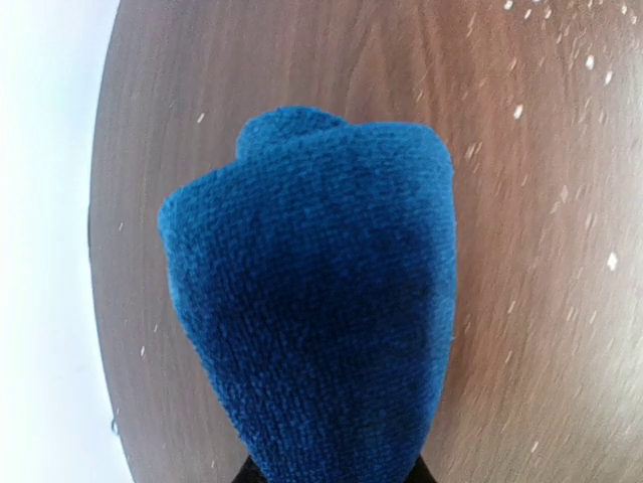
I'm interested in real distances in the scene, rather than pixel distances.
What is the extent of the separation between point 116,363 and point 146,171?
27.5 cm

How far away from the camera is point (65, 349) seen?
1.318ft

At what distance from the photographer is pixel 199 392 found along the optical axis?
0.26 metres

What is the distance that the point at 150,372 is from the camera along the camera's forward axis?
12.45 inches

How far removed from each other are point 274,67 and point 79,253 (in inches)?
16.92

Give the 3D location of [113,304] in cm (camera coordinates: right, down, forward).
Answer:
(-26.9, 6.5, 35.7)

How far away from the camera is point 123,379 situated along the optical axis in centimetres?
37.4

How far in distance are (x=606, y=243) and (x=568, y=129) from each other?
4.8 centimetres

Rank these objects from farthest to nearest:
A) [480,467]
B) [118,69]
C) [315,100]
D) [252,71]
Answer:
[118,69] > [252,71] > [315,100] > [480,467]

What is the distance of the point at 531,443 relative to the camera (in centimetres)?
12.2

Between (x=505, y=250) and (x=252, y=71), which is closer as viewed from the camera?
(x=505, y=250)

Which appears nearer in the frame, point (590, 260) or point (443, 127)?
point (590, 260)

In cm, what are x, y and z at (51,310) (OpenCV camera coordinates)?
(-41.5, 8.7, 38.2)

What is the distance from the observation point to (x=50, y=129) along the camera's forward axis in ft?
1.14

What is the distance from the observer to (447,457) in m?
0.15

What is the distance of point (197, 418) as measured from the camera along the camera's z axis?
0.887 feet

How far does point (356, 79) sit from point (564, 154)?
0.11 m
